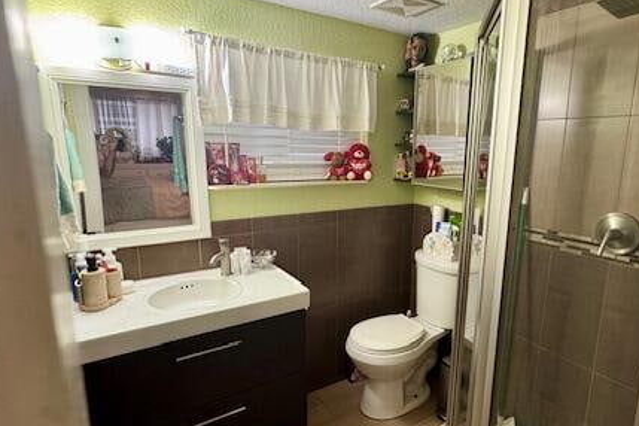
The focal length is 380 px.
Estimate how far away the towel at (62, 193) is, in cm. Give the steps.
Edges: (56, 163), (63, 216)
Real size ≈ 19.1 cm
Size in pixels = √((63 − 56)² + (216 − 163)²) = 53 px
Depth = focal length × real size / size in pixels = 380 × 19.1 / 53 = 136.9 cm
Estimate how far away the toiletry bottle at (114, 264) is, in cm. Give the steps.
Edges: (107, 249), (123, 280)
Real size ≈ 13.8 cm
Size in pixels = √((123 − 107)² + (280 − 249)²) = 35 px
Depth = focal length × real size / size in pixels = 380 × 13.8 / 35 = 149.8 cm
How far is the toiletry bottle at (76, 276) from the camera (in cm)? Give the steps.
Edges: (75, 253), (79, 302)
Real size ≈ 18.6 cm
Size in pixels = √((79 − 75)² + (302 − 253)²) = 49 px
Depth = focal length × real size / size in pixels = 380 × 18.6 / 49 = 144.2 cm
